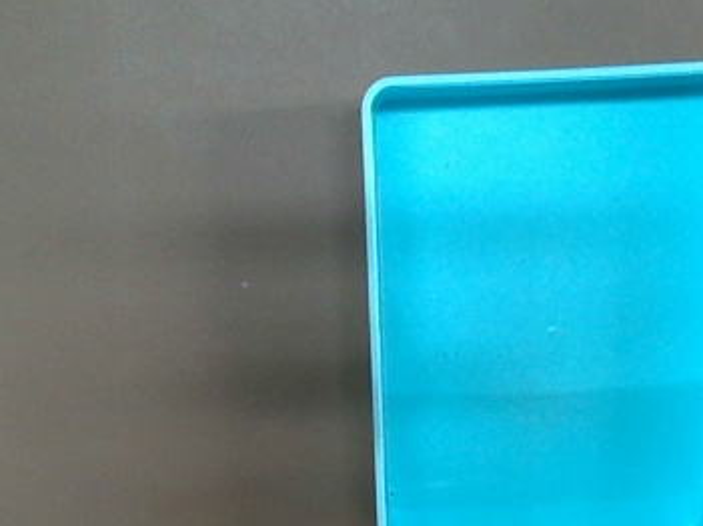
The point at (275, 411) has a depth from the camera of 50.8 centimeters.
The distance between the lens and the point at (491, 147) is 47.6 centimeters.
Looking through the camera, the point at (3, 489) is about 51.6 centimeters away.
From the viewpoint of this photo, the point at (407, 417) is 51.1 centimeters away.
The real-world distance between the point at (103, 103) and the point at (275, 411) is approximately 22.0 centimeters.
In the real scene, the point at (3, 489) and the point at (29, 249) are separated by 17.3 centimeters, point to point.
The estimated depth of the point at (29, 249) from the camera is 48.3 centimeters.
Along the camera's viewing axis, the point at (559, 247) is 48.9 centimeters out.
